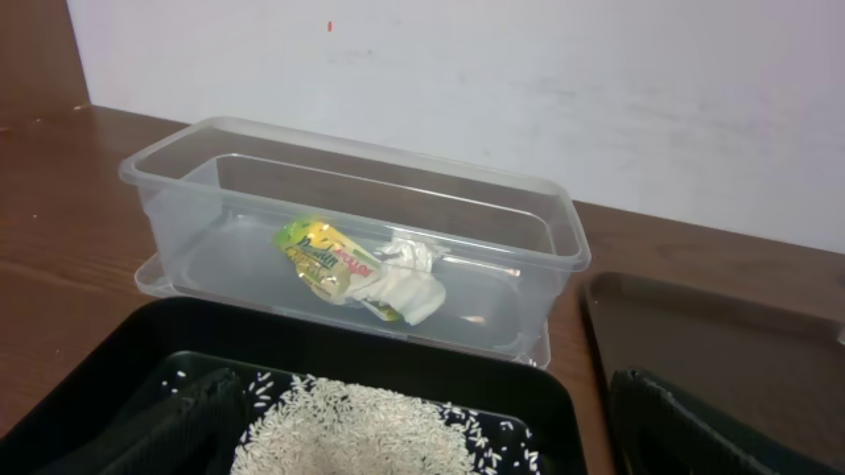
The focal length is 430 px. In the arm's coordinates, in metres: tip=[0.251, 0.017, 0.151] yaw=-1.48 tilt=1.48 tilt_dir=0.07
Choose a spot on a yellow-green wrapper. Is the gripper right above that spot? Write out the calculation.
Yellow-green wrapper: at (330, 257)
Where the gripper would land: below the image
Gap right in the image ≈ -0.048 m
Gap up in the image ≈ 0.182 m
Image right, in the arm's axes = (cos(yaw), sin(yaw)) = (cos(-1.48), sin(-1.48)) = (0.091, -0.996)
Image up, in the arm's axes = (-sin(yaw), cos(yaw)) = (0.996, 0.091)
Move = gap right × image right + gap up × image up = -0.048 × (0.091, -0.996) + 0.182 × (0.996, 0.091) = (0.177, 0.064) m
Target = tip + move = (0.251, 0.017) + (0.177, 0.064) = (0.428, 0.081) m
Length of the move = √(0.177² + 0.064²) = 0.188 m
Lined up (within 0.02 m)? 0.188 ≥ 0.02, so no
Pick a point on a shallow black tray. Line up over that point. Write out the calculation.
Shallow black tray: at (329, 333)
Where the gripper would land: below the image
Gap right in the image ≈ -0.038 m
Gap up in the image ≈ 0.138 m
Image right, in the arm's axes = (cos(yaw), sin(yaw)) = (cos(-1.48), sin(-1.48)) = (0.091, -0.996)
Image up, in the arm's axes = (-sin(yaw), cos(yaw)) = (0.996, 0.091)
Move = gap right × image right + gap up × image up = -0.038 × (0.091, -0.996) + 0.138 × (0.996, 0.091) = (0.134, 0.050) m
Target = tip + move = (0.251, 0.017) + (0.134, 0.050) = (0.385, 0.067) m
Length of the move = √(0.134² + 0.050²) = 0.143 m
Lined up before the move (within 0.02 m)? 0.143 ≥ 0.02, so no
